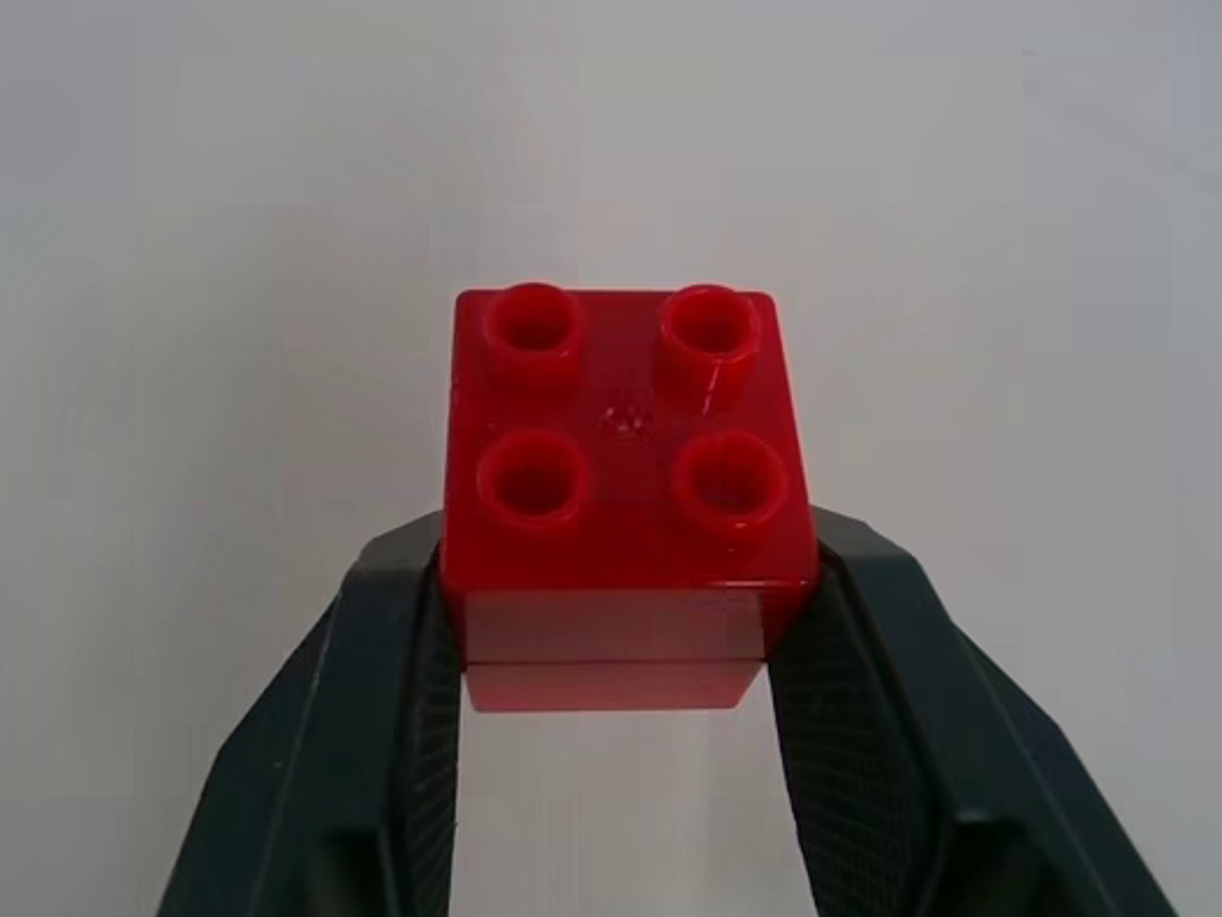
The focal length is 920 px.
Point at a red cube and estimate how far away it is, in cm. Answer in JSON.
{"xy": [621, 487], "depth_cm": 7.8}
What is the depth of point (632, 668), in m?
0.087
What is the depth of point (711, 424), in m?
0.082
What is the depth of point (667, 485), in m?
0.078
